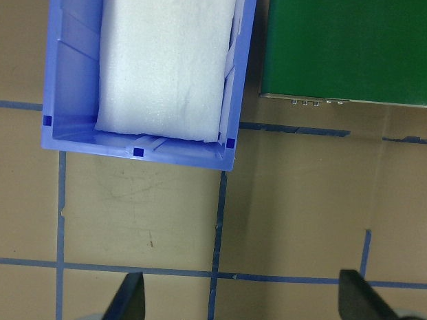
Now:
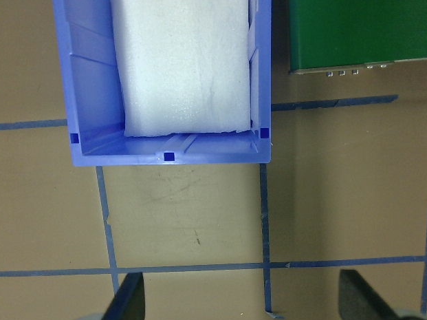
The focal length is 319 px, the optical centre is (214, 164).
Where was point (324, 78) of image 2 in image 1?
[289, 105]
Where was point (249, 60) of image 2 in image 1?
[225, 77]
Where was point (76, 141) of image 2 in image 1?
[49, 123]
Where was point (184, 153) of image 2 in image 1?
[153, 151]
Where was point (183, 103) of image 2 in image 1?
[157, 107]
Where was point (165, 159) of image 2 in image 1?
[134, 154]
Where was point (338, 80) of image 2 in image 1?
[301, 109]
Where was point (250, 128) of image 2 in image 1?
[217, 140]
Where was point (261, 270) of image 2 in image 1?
[209, 278]
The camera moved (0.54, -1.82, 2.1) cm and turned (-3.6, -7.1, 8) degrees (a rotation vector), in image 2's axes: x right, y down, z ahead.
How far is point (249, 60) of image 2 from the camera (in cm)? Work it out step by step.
Same point in image 1: (225, 77)
Lens distortion: small
Corrected for the turn = (225, 77) rotated by (3.6, 7.1, -8) degrees = (251, 51)
Shift in y = 51 − 60 = -9 px, too small to triangulate
Depth by eye ≈ 39.1 cm
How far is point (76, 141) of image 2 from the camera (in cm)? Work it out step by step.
Same point in image 1: (49, 123)
Lens distortion: small
Corrected for the turn = (49, 123) rotated by (3.6, 7.1, -8) degrees = (90, 125)
Shift in y = 125 − 141 = -16 px
Pixels from centre = 125 − 164 = -39 px
Depth = (focal length × move down − pixels from centre × move ahead) ÷ shift = (319 × (-1.82) − (-39) × 2.1) ÷ (-16) = (-580.58 − (-81.9)) ÷ (-16) = -498.68 ÷ (-16) = 31.2 cm
